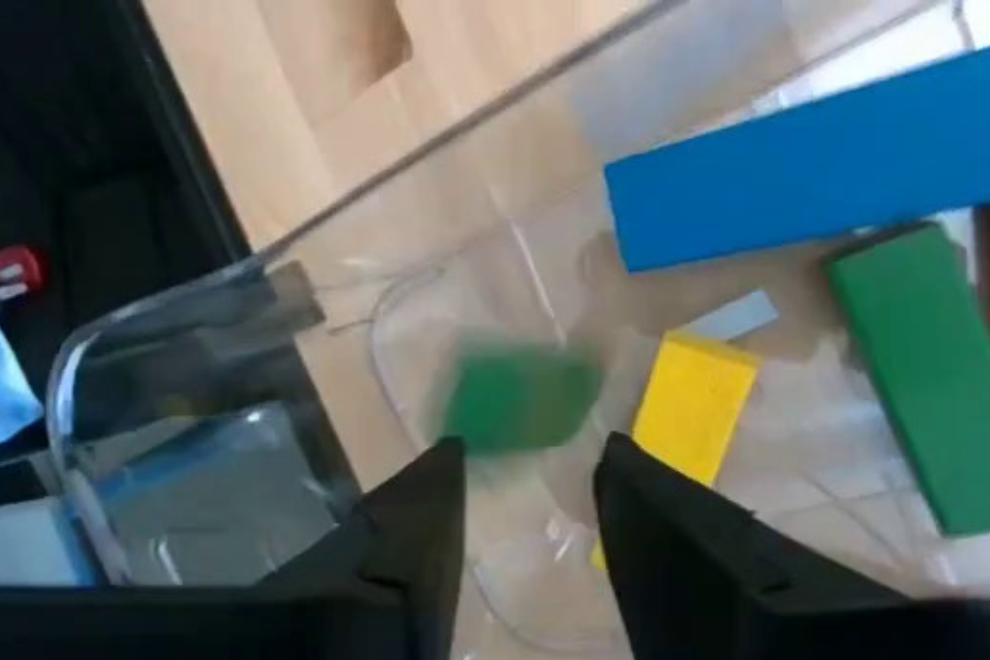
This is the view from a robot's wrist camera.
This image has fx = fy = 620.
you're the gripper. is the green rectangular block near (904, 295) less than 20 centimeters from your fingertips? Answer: yes
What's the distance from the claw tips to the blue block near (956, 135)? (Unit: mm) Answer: 108 millimeters
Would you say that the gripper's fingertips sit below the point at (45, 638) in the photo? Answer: no
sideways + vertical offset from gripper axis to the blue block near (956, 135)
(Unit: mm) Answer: 87 millimeters right, then 53 millimeters up
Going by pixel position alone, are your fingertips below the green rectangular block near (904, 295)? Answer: yes
